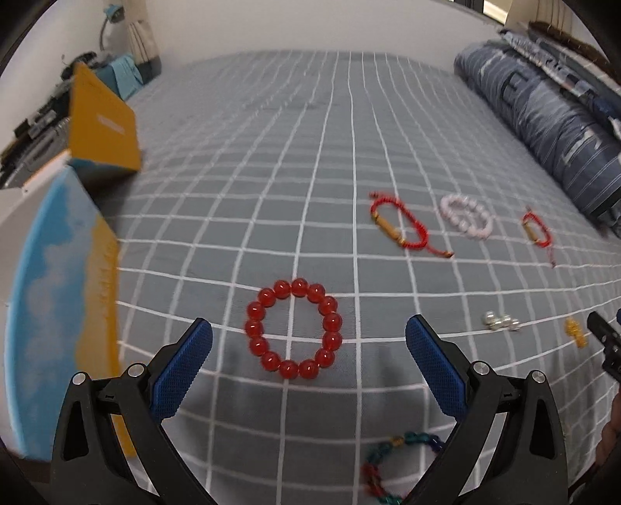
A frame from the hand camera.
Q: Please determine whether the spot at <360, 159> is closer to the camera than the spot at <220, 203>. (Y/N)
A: N.
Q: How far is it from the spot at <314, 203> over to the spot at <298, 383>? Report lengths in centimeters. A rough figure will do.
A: 18 cm.
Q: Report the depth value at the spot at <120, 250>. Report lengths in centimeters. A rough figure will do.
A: 21 cm.
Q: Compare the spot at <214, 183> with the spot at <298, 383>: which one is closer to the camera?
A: The spot at <298, 383>.
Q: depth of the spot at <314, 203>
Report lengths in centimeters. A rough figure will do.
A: 25 cm.
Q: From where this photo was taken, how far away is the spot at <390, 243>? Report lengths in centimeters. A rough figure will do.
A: 22 cm.
